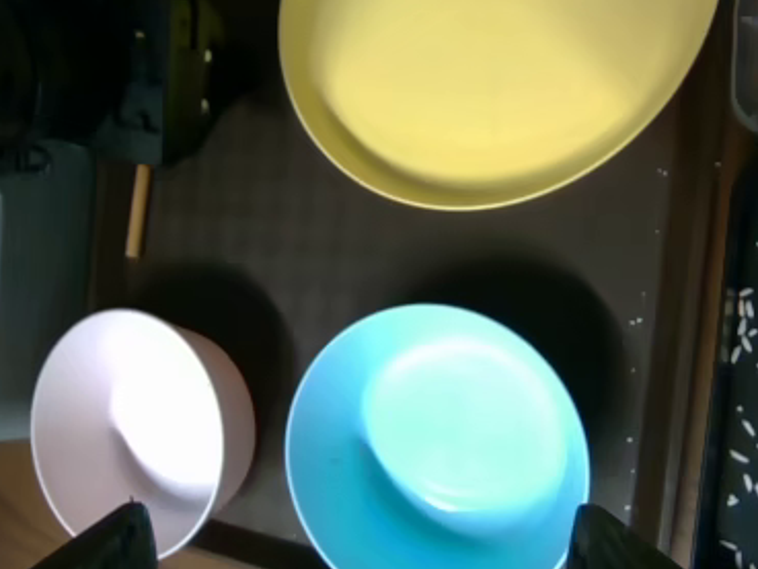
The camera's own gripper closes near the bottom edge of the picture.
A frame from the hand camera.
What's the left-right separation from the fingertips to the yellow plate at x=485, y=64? right by 5.6 centimetres
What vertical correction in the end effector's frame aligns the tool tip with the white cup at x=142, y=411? down by 12.6 centimetres
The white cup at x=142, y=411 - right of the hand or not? no
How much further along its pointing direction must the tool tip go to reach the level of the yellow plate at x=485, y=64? 23.6 centimetres
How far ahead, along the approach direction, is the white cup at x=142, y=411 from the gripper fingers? 23.6 centimetres
